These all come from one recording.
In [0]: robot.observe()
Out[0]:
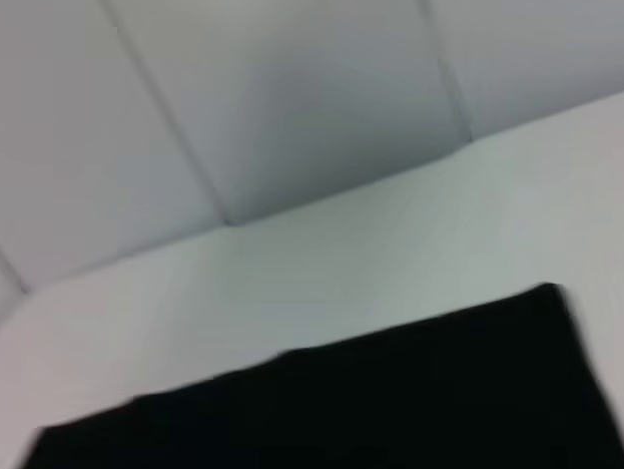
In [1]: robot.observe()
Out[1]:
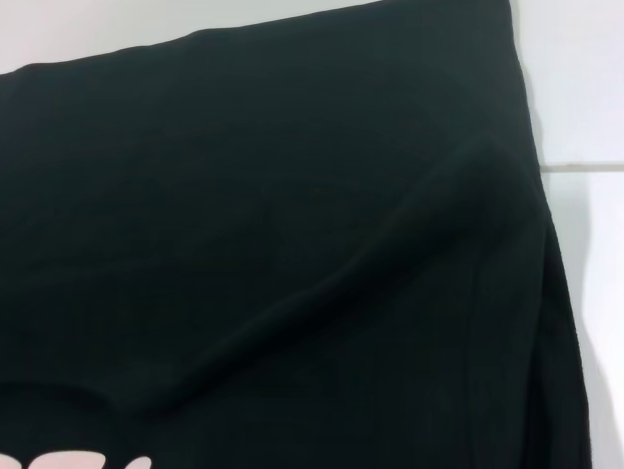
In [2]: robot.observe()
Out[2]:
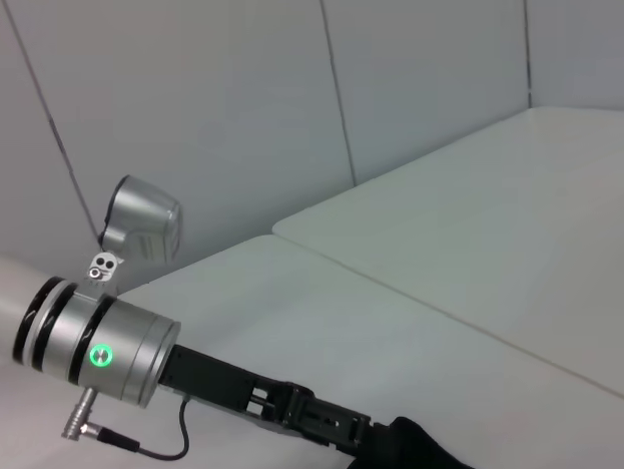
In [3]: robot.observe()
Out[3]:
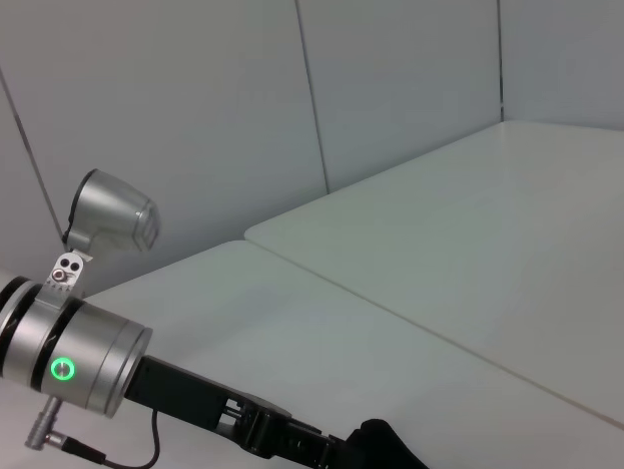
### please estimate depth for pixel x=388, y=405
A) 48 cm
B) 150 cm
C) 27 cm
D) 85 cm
A)

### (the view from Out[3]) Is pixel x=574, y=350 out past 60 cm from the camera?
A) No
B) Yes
A)

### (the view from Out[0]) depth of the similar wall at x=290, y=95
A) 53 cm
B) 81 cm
B)

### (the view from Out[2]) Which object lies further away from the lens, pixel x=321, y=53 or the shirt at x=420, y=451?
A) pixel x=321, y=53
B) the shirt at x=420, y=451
A)

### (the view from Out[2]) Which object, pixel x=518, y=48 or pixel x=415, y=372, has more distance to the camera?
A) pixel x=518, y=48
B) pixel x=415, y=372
A)

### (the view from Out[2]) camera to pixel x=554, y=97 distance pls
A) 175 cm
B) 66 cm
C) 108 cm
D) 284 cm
C)

